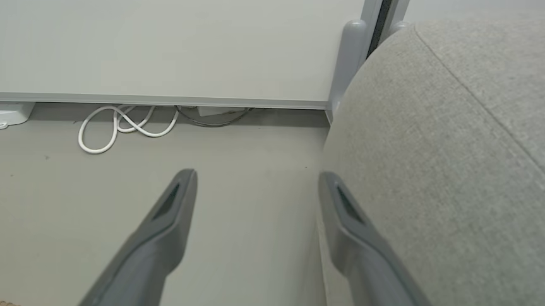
d(the grey fabric seat at 490,161, the surface at 428,205) - 3.4 centimeters
d(the surface at 289,202, the surface at 77,142) - 44.6 centimeters
d(the surface at 274,168, the surface at 336,105) - 17.7 centimeters
